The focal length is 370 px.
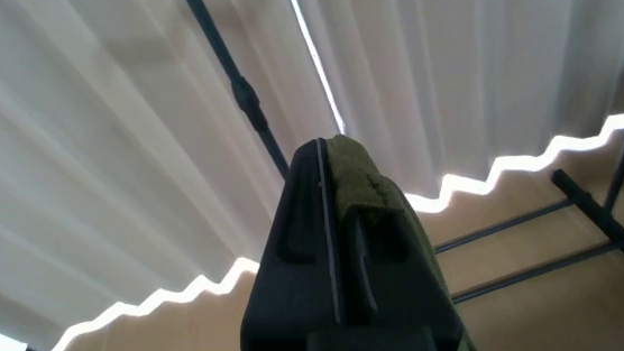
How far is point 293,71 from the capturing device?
881mm

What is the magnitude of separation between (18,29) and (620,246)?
5.128ft

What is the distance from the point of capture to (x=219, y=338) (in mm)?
1261

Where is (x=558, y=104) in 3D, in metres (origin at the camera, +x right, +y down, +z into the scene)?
(0.778, -0.225, 1.164)

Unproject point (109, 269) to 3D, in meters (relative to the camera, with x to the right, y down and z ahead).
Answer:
(-0.688, 0.319, 1.207)

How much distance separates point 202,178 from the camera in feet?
3.438

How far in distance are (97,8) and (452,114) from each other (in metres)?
0.951

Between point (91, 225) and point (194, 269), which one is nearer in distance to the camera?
point (91, 225)

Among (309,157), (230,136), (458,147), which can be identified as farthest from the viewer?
(458,147)

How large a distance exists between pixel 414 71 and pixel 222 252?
34.22 inches

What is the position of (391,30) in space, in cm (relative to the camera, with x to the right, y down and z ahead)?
(18.8, -34.9, 87.2)

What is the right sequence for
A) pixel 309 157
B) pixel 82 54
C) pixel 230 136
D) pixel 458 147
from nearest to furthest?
pixel 309 157, pixel 82 54, pixel 230 136, pixel 458 147

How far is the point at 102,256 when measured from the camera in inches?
45.66

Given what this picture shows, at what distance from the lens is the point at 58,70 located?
751 millimetres

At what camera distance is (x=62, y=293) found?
1.230m

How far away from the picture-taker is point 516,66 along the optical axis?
3.384 feet

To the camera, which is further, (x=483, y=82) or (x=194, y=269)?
(x=194, y=269)

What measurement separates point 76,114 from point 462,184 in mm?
1218

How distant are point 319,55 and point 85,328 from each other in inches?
54.21

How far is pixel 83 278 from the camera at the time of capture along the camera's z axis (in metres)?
1.210

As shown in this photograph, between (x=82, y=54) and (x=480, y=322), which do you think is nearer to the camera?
(x=82, y=54)

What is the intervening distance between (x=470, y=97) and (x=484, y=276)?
543mm

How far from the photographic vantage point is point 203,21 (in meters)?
0.592
